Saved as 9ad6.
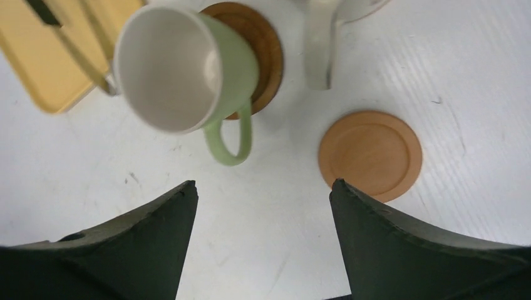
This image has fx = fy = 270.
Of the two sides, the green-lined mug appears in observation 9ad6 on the left.
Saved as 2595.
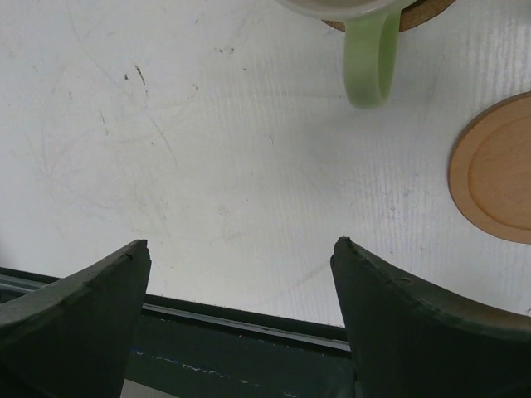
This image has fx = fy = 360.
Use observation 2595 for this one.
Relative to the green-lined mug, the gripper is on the left.
